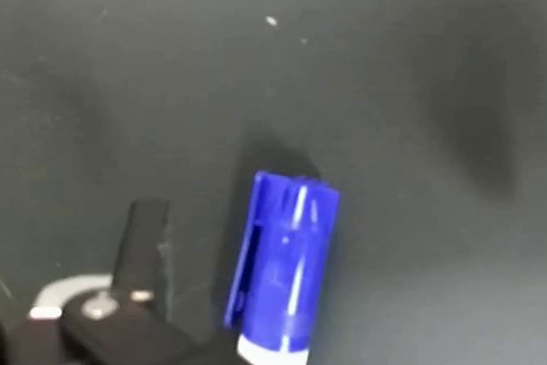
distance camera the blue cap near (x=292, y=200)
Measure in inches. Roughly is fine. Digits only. 7
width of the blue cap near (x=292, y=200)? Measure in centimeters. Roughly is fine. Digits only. 2
